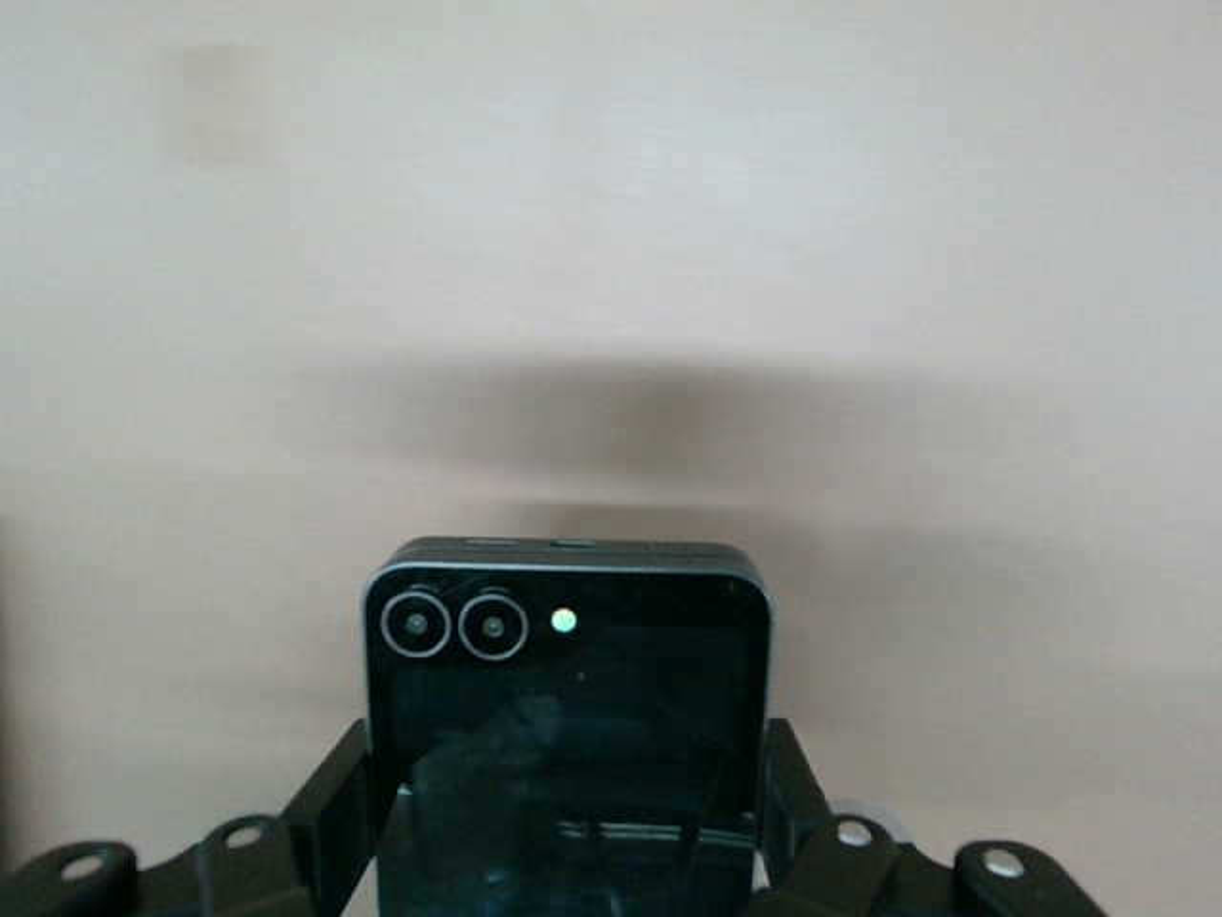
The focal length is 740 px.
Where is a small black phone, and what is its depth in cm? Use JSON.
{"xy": [569, 688], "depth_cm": 13.2}
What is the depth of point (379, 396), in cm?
21.0
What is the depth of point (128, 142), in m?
0.198
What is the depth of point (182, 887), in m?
0.103
